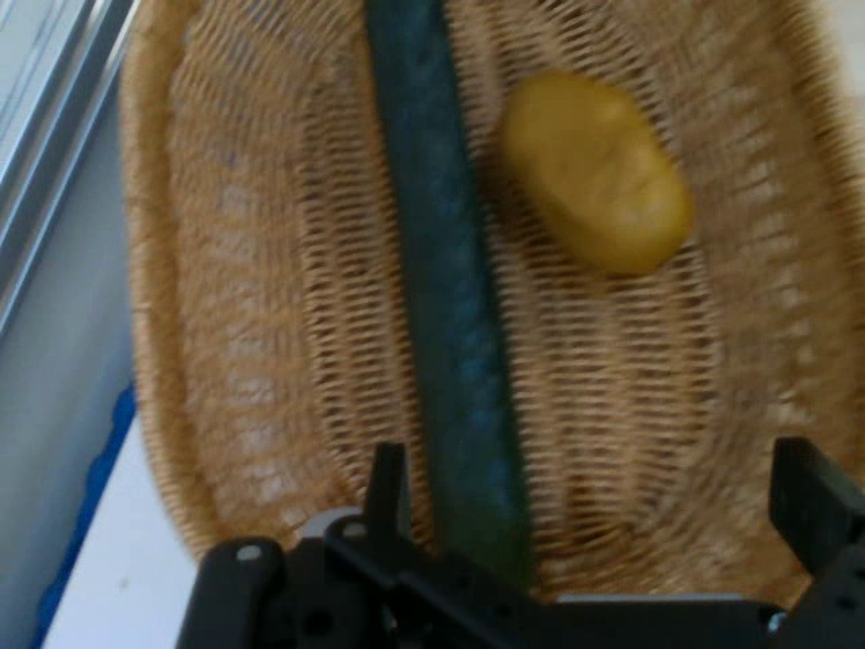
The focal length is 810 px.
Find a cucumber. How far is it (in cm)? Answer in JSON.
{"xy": [481, 521], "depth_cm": 29.4}
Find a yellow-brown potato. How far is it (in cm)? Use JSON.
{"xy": [581, 148], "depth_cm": 29.7}
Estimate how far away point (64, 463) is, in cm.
57.3
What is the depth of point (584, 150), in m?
0.297
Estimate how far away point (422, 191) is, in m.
0.313
